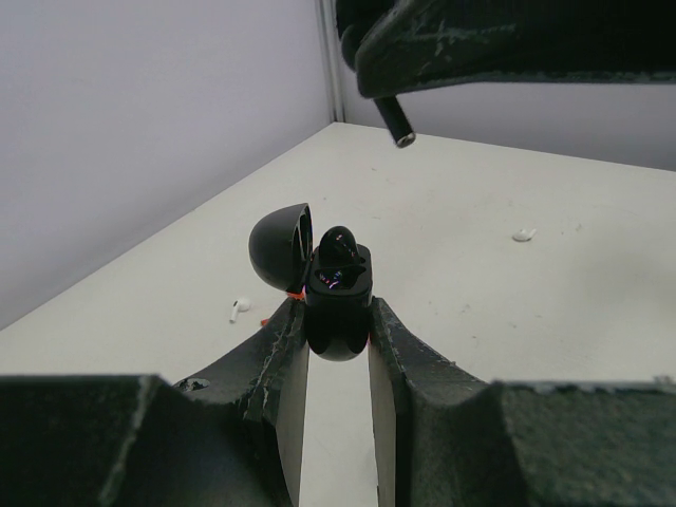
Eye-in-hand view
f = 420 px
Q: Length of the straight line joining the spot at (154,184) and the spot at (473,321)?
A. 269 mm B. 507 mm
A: B
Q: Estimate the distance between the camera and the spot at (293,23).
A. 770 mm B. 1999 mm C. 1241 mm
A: A
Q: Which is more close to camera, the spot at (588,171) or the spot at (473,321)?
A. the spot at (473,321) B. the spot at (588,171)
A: A
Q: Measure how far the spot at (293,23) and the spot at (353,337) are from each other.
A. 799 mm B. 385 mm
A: A
